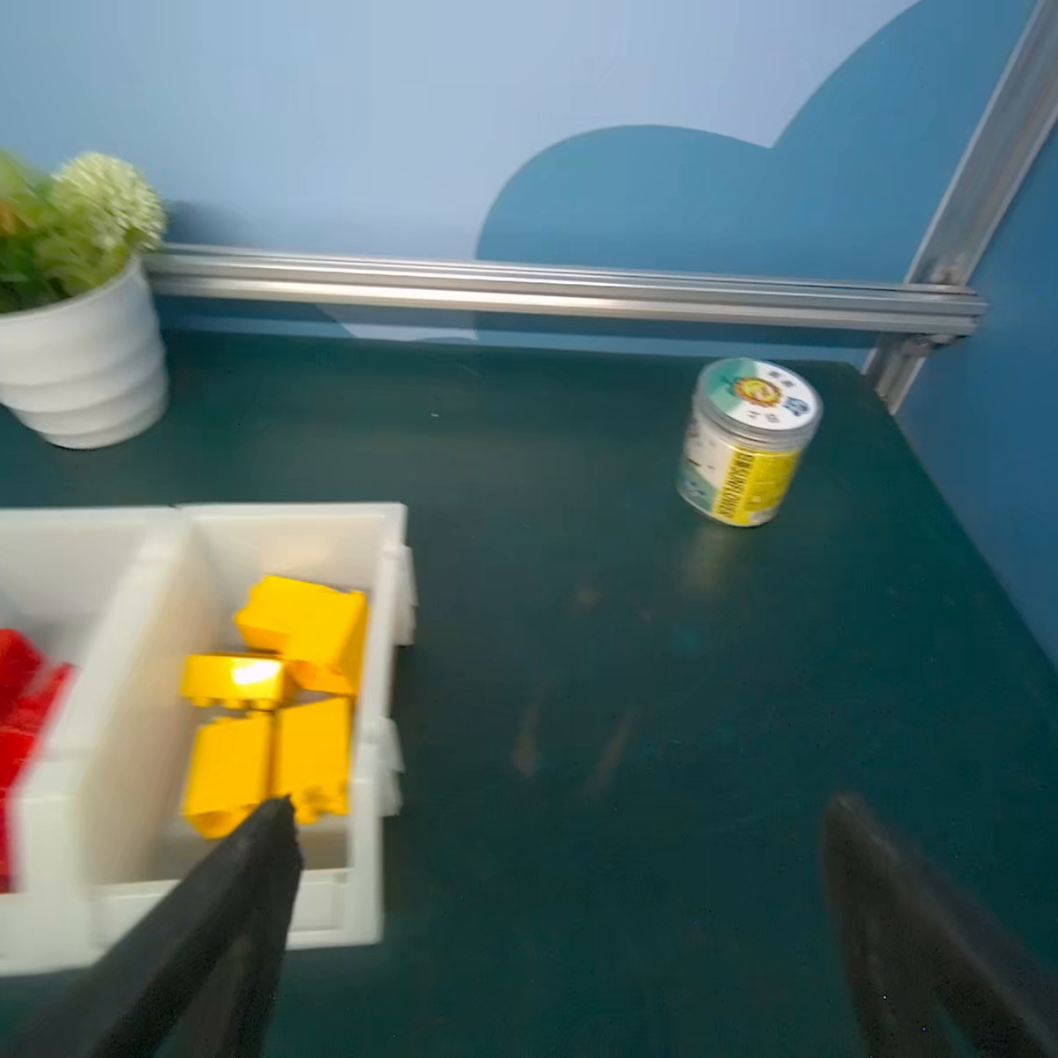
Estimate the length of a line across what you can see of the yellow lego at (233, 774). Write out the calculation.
True size ≈ 3.7 cm
Opposite edges: (190, 767), (268, 781)
Apparent size = √((268 - 190)² + (781 - 767)²) = 79 px
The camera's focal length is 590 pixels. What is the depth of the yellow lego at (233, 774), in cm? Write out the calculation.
Distance = focal length × true size / apparent size = 590 × 3.7 / 79 = 27.6 cm
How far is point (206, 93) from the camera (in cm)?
46.7
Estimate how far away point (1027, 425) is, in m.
0.466
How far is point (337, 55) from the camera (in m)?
0.453
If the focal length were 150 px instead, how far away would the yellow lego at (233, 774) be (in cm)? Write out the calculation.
Distance = focal length × true size / apparent size = 150 × 3.7 / 79 = 7.0 cm
